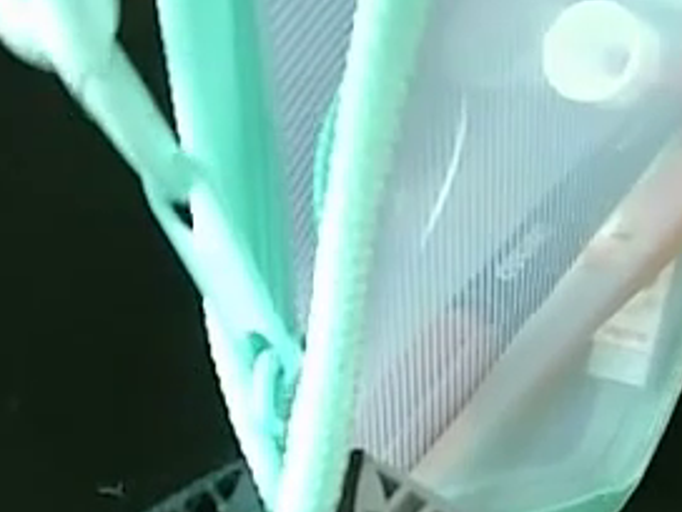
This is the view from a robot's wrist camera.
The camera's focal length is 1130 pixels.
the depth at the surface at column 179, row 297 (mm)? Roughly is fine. 377
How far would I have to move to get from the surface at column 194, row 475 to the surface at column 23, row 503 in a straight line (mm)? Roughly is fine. 75
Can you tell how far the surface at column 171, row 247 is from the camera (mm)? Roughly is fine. 380
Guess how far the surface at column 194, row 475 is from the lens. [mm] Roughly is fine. 368
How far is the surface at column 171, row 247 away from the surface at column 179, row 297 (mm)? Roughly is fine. 17
